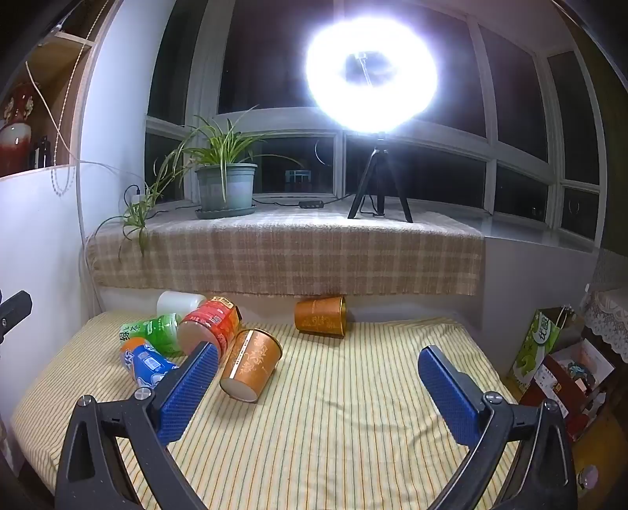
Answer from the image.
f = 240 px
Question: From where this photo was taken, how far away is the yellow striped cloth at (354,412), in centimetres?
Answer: Approx. 26.7 centimetres

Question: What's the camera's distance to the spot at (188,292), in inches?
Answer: Approx. 17.6 inches

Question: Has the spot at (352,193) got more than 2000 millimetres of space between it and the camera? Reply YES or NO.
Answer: NO

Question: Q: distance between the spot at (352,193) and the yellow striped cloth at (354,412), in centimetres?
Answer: Approx. 103.6 centimetres

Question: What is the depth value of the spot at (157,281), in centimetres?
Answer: Approx. 44.2 centimetres

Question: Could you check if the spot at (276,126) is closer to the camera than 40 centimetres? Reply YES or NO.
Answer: NO

